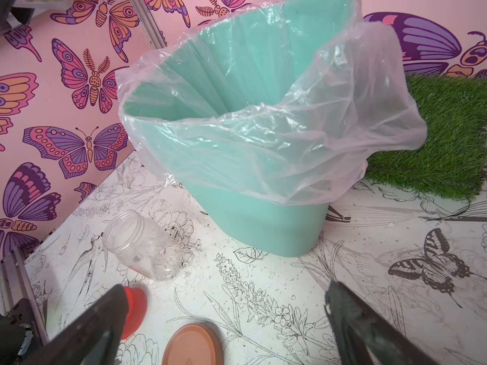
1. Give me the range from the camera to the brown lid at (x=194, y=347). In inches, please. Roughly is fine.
The camera is separated from the brown lid at (x=194, y=347) by 11 in.
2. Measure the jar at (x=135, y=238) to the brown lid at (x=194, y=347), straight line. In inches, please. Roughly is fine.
The straight-line distance between the jar at (x=135, y=238) and the brown lid at (x=194, y=347) is 6 in.
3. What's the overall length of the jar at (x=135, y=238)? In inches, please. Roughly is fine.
The actual length of the jar at (x=135, y=238) is close to 5 in.
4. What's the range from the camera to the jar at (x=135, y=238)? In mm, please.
Along the camera's viewing axis, the jar at (x=135, y=238) is 291 mm out.
